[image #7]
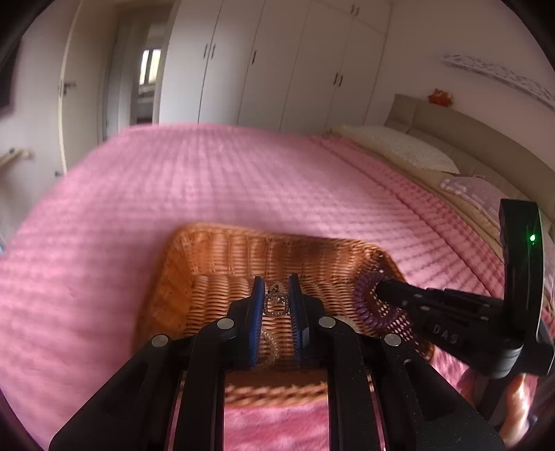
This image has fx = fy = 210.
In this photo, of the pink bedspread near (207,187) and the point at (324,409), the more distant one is the pink bedspread near (207,187).
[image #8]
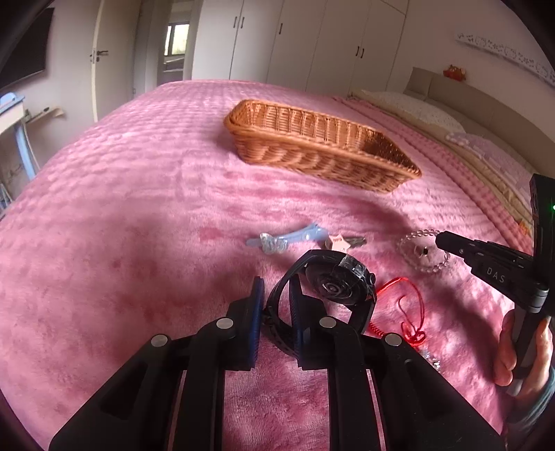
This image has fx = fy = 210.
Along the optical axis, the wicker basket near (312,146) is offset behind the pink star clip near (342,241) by 4.0 centimetres.
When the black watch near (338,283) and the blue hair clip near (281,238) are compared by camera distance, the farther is the blue hair clip.
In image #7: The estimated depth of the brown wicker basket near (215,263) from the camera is 25.8 centimetres.
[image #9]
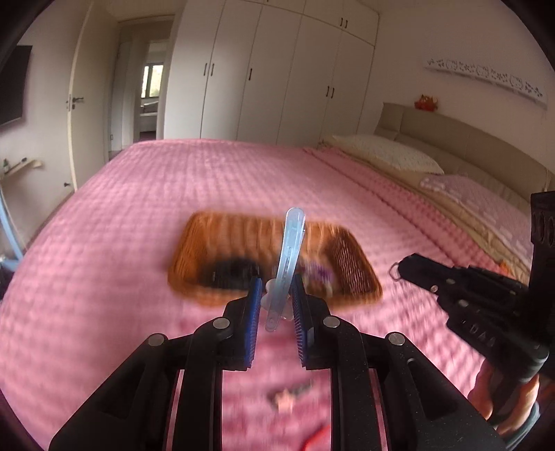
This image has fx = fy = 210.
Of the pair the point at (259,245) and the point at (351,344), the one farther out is the point at (259,245).
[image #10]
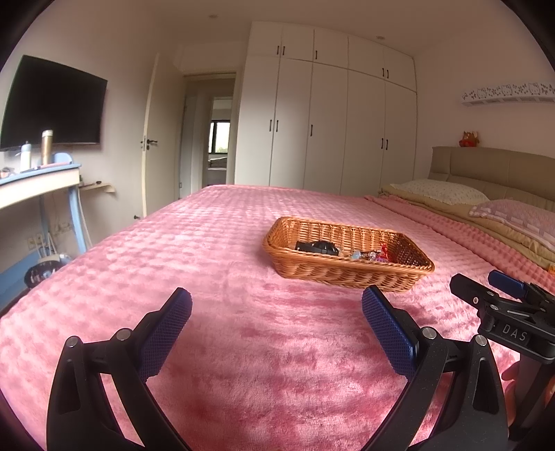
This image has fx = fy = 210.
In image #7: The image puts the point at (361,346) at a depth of 6.8 centimetres.
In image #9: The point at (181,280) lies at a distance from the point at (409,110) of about 198.0 centimetres.
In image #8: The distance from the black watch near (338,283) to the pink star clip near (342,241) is 7.5 centimetres.
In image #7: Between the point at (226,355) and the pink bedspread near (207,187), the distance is 42.7 centimetres.
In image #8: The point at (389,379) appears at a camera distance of 4.7 centimetres.
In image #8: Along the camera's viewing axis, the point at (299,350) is 6.6 centimetres out.
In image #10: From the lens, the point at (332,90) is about 189.0 centimetres away.
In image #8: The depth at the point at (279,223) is 20.5 centimetres.
